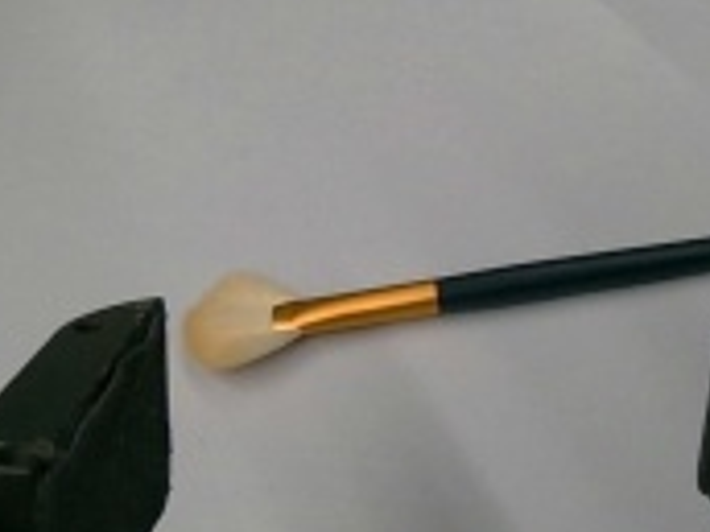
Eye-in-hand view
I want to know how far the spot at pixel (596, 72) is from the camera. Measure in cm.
22.7 centimeters.
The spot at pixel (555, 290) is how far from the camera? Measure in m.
Roughly 0.188 meters.
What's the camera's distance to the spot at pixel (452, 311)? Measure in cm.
Approximately 19.0 centimeters.
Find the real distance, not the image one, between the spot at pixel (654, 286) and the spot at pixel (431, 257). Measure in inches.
Approximately 1.9 inches.
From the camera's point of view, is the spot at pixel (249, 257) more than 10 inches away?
No.
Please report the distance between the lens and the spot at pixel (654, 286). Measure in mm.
It's 187 millimeters away.
